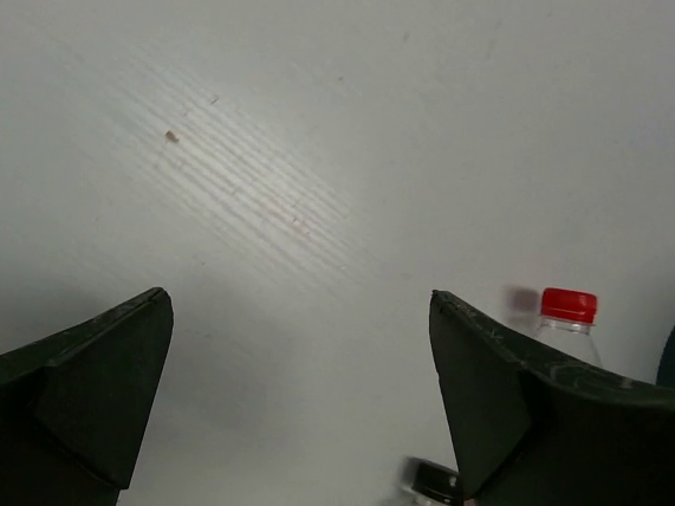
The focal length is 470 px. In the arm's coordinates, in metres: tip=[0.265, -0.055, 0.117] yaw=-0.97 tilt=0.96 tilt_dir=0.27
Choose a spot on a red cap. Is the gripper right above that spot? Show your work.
Red cap: pixel (562, 303)
Spot straight below the gripper: (224, 279)
Error right in the picture: about 0.199 m
Error up in the picture: about -0.018 m
Picture right, in the arm's axes = (cos(yaw), sin(yaw)) = (cos(-0.97), sin(-0.97)) = (0.565, -0.825)
Picture up, in the arm's axes = (-sin(yaw), cos(yaw)) = (0.825, 0.565)
Move = error right * picture right + error up * picture up = 0.199 * (0.565, -0.825) + (-0.018) * (0.825, 0.565) = (0.098, -0.174) m
Goal = tip + move = (0.265, -0.055) + (0.098, -0.174) = (0.363, -0.229) m
Length of the move = sqrt(0.098^2 + (-0.174)^2) = 0.200 m
Lined up (within 0.02 m)? 0.200 >= 0.02, so no
